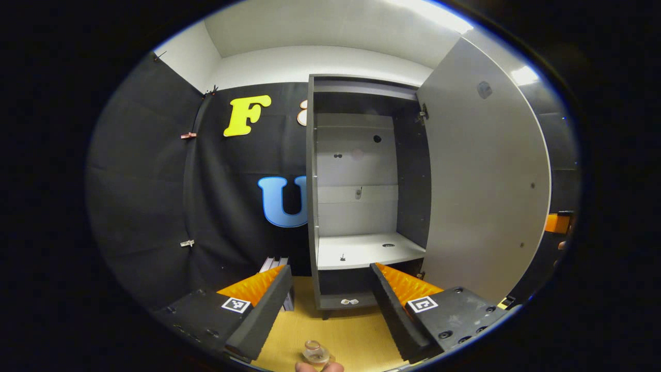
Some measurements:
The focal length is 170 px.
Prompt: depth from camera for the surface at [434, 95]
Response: 343 mm

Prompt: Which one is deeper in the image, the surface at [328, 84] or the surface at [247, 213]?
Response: the surface at [247, 213]

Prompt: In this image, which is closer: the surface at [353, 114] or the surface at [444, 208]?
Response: the surface at [444, 208]

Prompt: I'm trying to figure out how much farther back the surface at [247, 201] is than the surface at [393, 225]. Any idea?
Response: 110 mm

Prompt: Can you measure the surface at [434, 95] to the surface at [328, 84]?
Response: 331 mm

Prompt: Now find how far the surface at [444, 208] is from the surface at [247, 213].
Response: 899 mm

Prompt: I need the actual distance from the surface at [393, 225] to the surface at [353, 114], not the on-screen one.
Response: 611 mm

